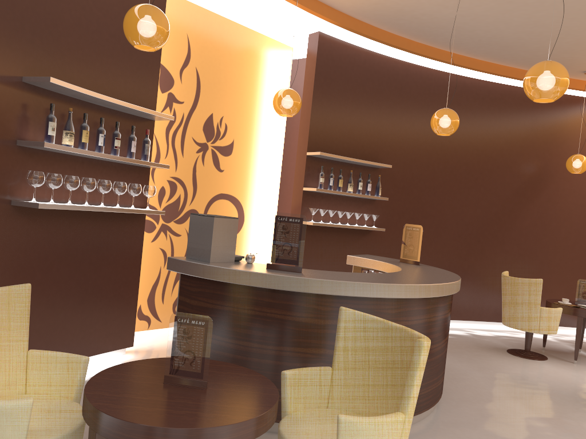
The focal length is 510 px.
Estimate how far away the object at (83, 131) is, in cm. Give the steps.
Edges: (86, 113), (82, 149)
Real size ≈ 28.6 cm
Size in pixels = √((86 - 82)² + (149 - 113)²) = 36 px
Distance = focal length × real size / size in pixels = 510 × 28.6 / 36 = 405.2 cm
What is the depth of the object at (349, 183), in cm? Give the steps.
Edges: (351, 170), (349, 192)
Real size ≈ 29.9 cm
Size in pixels = √((351 - 349)² + (192 - 170)²) = 22 px
Distance = focal length × real size / size in pixels = 510 × 29.9 / 22 = 693.1 cm
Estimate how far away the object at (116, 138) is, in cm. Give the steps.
Edges: (117, 121), (114, 155)
Real size ≈ 28.8 cm
Size in pixels = √((117 - 114)² + (155 - 121)²) = 34 px
Distance = focal length × real size / size in pixels = 510 × 28.8 / 34 = 432.0 cm
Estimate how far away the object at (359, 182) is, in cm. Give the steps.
Edges: (361, 173), (358, 194)
Real size ≈ 28.8 cm
Size in pixels = √((361 - 358)² + (194 - 173)²) = 21 px
Distance = focal length × real size / size in pixels = 510 × 28.8 / 21 = 699.4 cm
